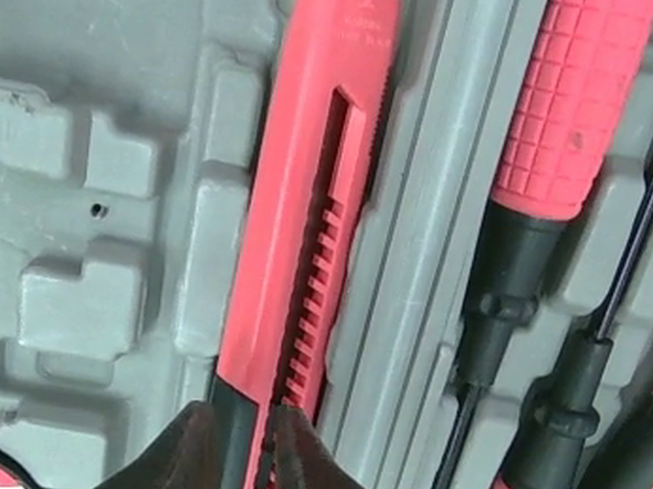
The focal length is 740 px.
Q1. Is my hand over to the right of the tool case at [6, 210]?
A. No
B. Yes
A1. B

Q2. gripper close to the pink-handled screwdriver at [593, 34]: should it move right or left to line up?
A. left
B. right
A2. B

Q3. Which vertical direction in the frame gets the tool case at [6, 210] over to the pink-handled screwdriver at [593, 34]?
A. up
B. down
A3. A

